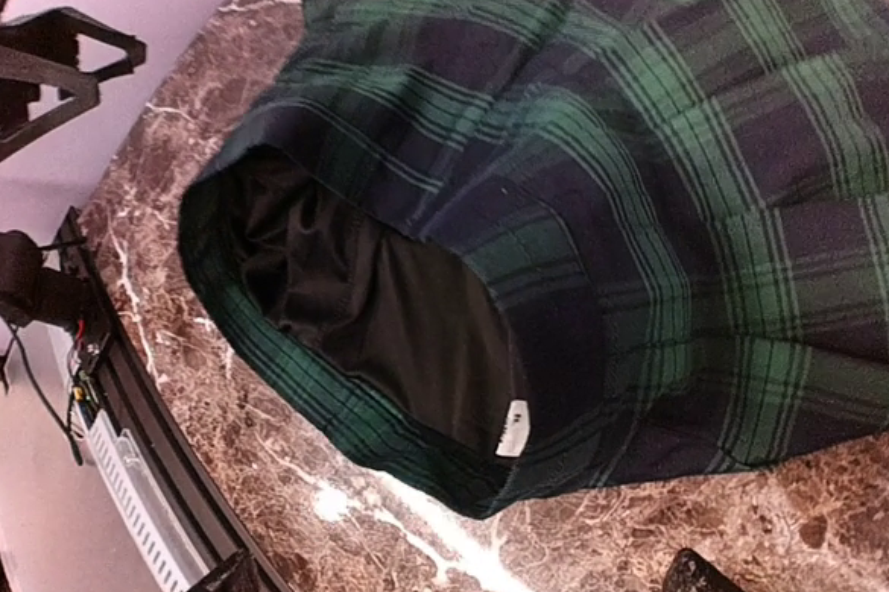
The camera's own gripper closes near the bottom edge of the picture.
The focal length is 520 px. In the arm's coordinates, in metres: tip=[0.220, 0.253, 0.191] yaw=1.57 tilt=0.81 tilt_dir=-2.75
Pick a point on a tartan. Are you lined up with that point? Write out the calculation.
Tartan: at (689, 161)
Spot straight below the gripper: (592, 511)
Offset right in the image ≈ 0.068 m
Offset up in the image ≈ 0.168 m
Image right, in the arm's axes = (cos(yaw), sin(yaw)) = (cos(1.57), sin(1.57)) = (0.001, 1.000)
Image up, in the arm's axes = (-sin(yaw), cos(yaw)) = (-1.000, 0.001)
Move = offset right × image right + offset up × image up = 0.068 × (0.001, 1.000) + 0.168 × (-1.000, 0.001) = (-0.168, 0.068) m
Goal = tip + move = (0.220, 0.253) + (-0.168, 0.068) = (0.052, 0.321) m
Distance to move = √((-0.168)² + 0.068²) = 0.181 m
Lined up (within 0.02 m)? 0.181 ≥ 0.02, so no
